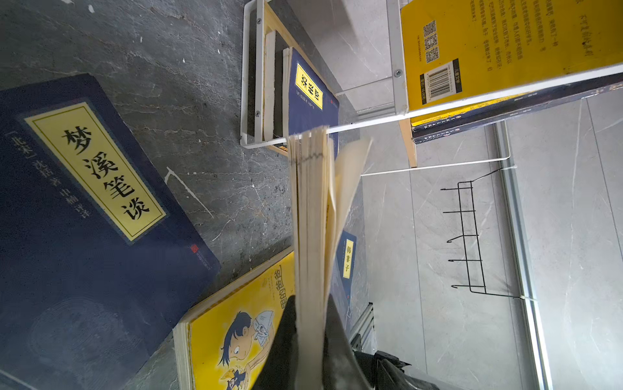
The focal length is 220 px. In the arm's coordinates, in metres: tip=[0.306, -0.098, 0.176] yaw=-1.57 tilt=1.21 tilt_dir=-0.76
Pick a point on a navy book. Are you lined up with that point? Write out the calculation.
Navy book: at (109, 264)
Where the gripper would land, going straight down: (129, 287)
Error right in the picture: about -0.015 m
Error up in the picture: about 0.016 m
Picture right, in the arm's axes = (cos(yaw), sin(yaw)) = (cos(-1.57), sin(-1.57)) = (0.001, -1.000)
Picture up, in the arm's axes = (-sin(yaw), cos(yaw)) = (1.000, 0.001)
Move = error right * picture right + error up * picture up = -0.015 * (0.001, -1.000) + 0.016 * (1.000, 0.001) = (0.016, 0.015) m
Goal = tip + move = (0.306, -0.098) + (0.016, 0.015) = (0.322, -0.083) m
Distance to move = sqrt(0.016^2 + 0.015^2) = 0.022 m
Lined up (within 0.02 m)? 0.022 >= 0.02, so no
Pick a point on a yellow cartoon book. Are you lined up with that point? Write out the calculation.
Yellow cartoon book: at (224, 333)
Where the gripper would land, going straight down: (129, 287)
Error right in the picture: about 0.092 m
Error up in the picture: about -0.052 m
Picture right, in the arm's axes = (cos(yaw), sin(yaw)) = (cos(-1.57), sin(-1.57)) = (0.001, -1.000)
Picture up, in the arm's axes = (-sin(yaw), cos(yaw)) = (1.000, 0.001)
Move = error right * picture right + error up * picture up = 0.092 * (0.001, -1.000) + (-0.052) * (1.000, 0.001) = (-0.052, -0.092) m
Goal = tip + move = (0.306, -0.098) + (-0.052, -0.092) = (0.254, -0.190) m
Distance to move = sqrt((-0.052)^2 + (-0.092)^2) = 0.106 m
Lined up (within 0.02 m)? 0.106 >= 0.02, so no
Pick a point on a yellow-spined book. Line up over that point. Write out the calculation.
Yellow-spined book: at (481, 46)
Where the gripper would land, going straight down: (129, 287)
Error right in the picture: about 0.141 m
Error up in the picture: about 0.205 m
Picture right, in the arm's axes = (cos(yaw), sin(yaw)) = (cos(-1.57), sin(-1.57)) = (0.001, -1.000)
Picture up, in the arm's axes = (-sin(yaw), cos(yaw)) = (1.000, 0.001)
Move = error right * picture right + error up * picture up = 0.141 * (0.001, -1.000) + 0.205 * (1.000, 0.001) = (0.205, -0.141) m
Goal = tip + move = (0.306, -0.098) + (0.205, -0.141) = (0.511, -0.239) m
Distance to move = sqrt(0.205^2 + (-0.141)^2) = 0.249 m
Lined up to begin with (within 0.02 m)? 0.249 >= 0.02, so no
